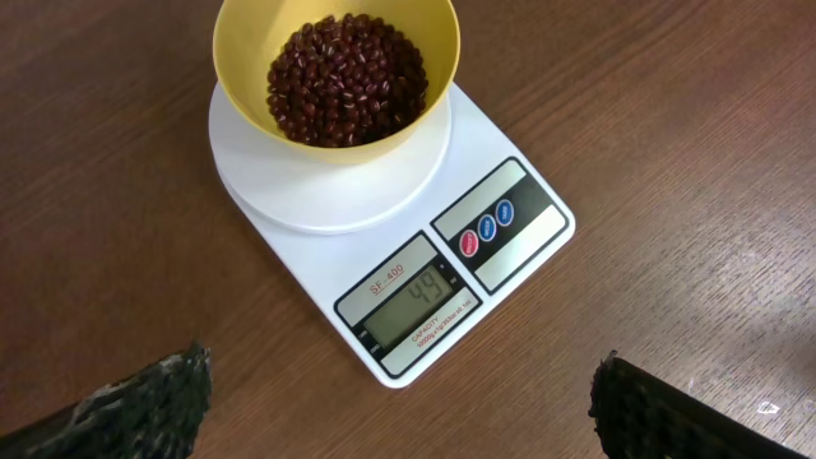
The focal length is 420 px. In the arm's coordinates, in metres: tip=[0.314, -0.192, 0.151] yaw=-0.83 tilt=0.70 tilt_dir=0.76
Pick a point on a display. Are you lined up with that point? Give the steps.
Display: at (400, 314)
Where the gripper would land if lowered vertically: (411, 352)
Error right in the picture: about -0.006 m
Error up in the picture: about 0.020 m
Picture right, in the arm's axes = (cos(yaw), sin(yaw)) = (cos(-0.83), sin(-0.83)) = (0.675, -0.738)
Picture up, in the arm's axes = (-sin(yaw), cos(yaw)) = (0.738, 0.675)
Move = error right * picture right + error up * picture up = -0.006 * (0.675, -0.738) + 0.020 * (0.738, 0.675) = (0.011, 0.018) m
Goal = tip + move = (0.314, -0.192) + (0.011, 0.018) = (0.325, -0.174) m
Distance to move = sqrt(0.011^2 + 0.018^2) = 0.021 m
Lined up (within 0.02 m)? 0.021 >= 0.02, so no
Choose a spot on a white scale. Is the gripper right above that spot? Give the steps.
White scale: at (409, 235)
Where the gripper would land if lowered vertically: (411, 352)
Error right in the picture: about -0.001 m
Error up in the picture: about 0.066 m
Picture right, in the arm's axes = (cos(yaw), sin(yaw)) = (cos(-0.83), sin(-0.83)) = (0.675, -0.738)
Picture up, in the arm's axes = (-sin(yaw), cos(yaw)) = (0.738, 0.675)
Move = error right * picture right + error up * picture up = -0.001 * (0.675, -0.738) + 0.066 * (0.738, 0.675) = (0.048, 0.045) m
Goal = tip + move = (0.314, -0.192) + (0.048, 0.045) = (0.362, -0.147) m
Distance to move = sqrt(0.048^2 + 0.045^2) = 0.066 m
Lined up (within 0.02 m)? 0.066 >= 0.02, so no
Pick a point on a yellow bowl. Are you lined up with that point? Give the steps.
Yellow bowl: at (256, 24)
Where the gripper would land if lowered vertically: (411, 352)
Error right in the picture: about -0.083 m
Error up in the picture: about 0.168 m
Picture right, in the arm's axes = (cos(yaw), sin(yaw)) = (cos(-0.83), sin(-0.83)) = (0.675, -0.738)
Picture up, in the arm's axes = (-sin(yaw), cos(yaw)) = (0.738, 0.675)
Move = error right * picture right + error up * picture up = -0.083 * (0.675, -0.738) + 0.168 * (0.738, 0.675) = (0.068, 0.175) m
Goal = tip + move = (0.314, -0.192) + (0.068, 0.175) = (0.382, -0.017) m
Distance to move = sqrt(0.068^2 + 0.175^2) = 0.188 m
Lined up (within 0.02 m)? 0.188 >= 0.02, so no
